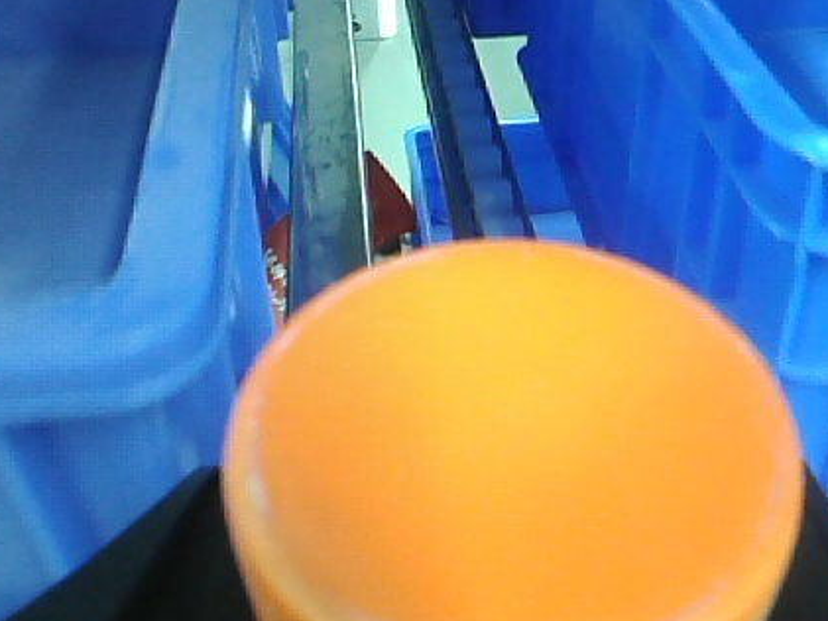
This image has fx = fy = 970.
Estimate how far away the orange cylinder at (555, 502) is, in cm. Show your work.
Real span ≈ 4.6 cm
Edges: (225, 502), (803, 502)
Apparent span = 803 − 225 = 578 px
Distance = focal length × real span ÷ apparent span = 970 × 4.6 ÷ 578 = 7.7 cm
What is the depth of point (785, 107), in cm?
24.8
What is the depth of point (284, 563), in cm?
7.3
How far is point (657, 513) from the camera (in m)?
0.076
